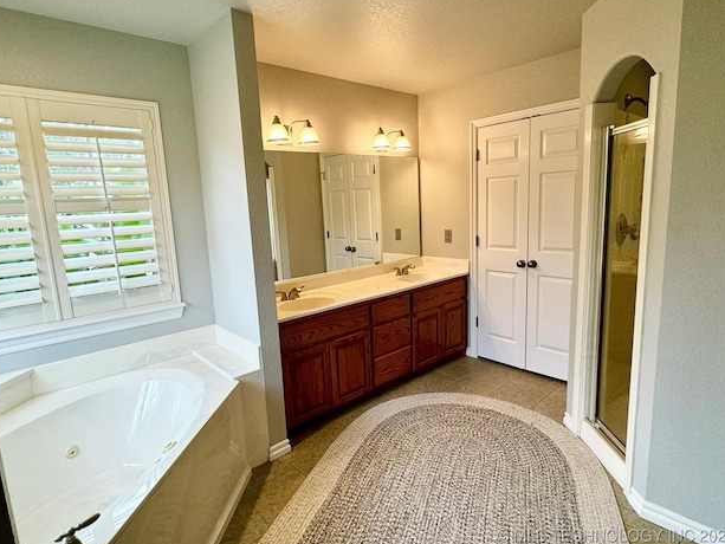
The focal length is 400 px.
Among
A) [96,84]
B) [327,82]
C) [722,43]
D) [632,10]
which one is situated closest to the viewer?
[722,43]

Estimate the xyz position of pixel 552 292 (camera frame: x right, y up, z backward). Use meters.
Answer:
(1.50, -0.16, -3.13)

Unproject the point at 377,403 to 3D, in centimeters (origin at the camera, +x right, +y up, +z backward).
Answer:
(11, -98, -297)

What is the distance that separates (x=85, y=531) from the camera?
1.21 metres

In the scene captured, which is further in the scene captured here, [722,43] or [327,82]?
[327,82]

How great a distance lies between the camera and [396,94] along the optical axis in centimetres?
356

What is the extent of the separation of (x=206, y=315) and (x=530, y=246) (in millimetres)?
2504

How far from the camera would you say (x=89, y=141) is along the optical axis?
6.97 feet

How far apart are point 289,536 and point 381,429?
0.94 m

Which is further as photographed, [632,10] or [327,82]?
[327,82]

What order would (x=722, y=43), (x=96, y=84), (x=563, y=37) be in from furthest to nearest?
1. (x=563, y=37)
2. (x=96, y=84)
3. (x=722, y=43)

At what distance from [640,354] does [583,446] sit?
846 millimetres

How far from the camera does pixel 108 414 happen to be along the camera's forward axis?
6.92ft

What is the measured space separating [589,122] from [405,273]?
1.93 metres

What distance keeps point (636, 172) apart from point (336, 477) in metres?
2.27

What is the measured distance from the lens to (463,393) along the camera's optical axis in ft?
10.1

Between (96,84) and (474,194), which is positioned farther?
(474,194)

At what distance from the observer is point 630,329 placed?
7.20 ft

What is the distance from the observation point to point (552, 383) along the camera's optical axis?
126 inches

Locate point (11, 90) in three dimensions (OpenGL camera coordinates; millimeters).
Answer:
(-1695, 876, -1895)

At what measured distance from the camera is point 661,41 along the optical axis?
1607 millimetres

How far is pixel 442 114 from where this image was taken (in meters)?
3.59

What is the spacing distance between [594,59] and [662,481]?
2.07m
